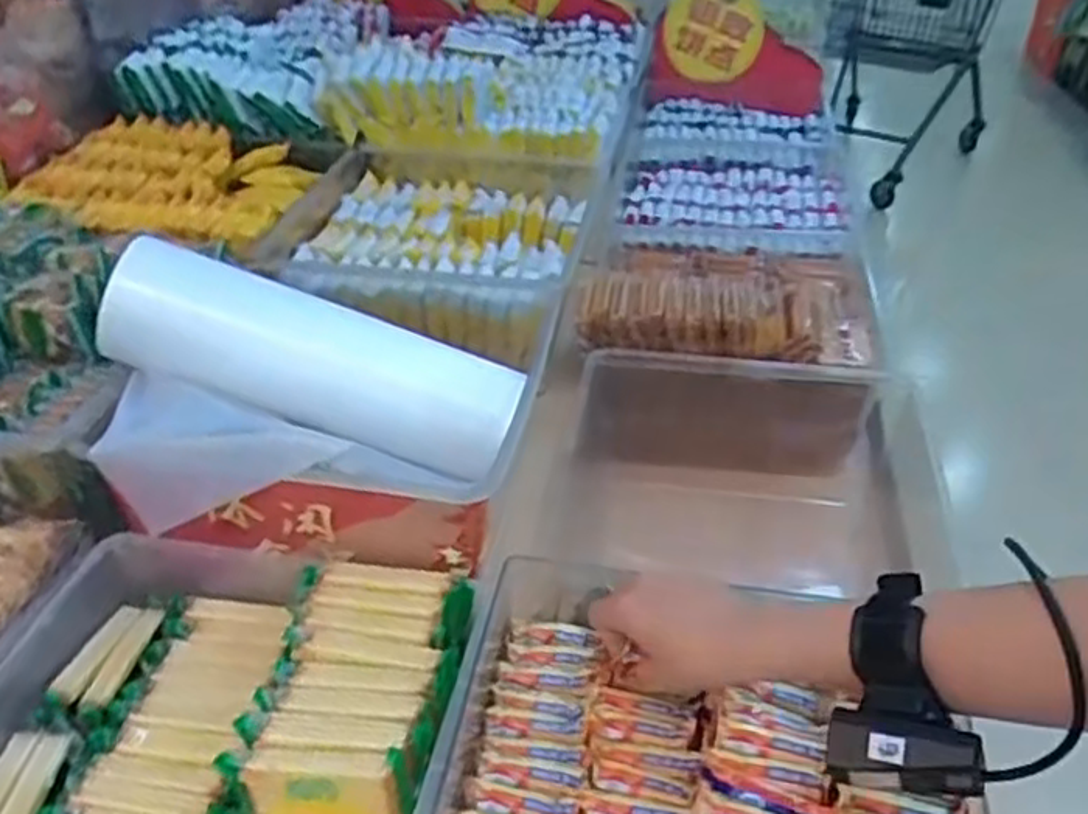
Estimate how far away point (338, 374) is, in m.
0.667
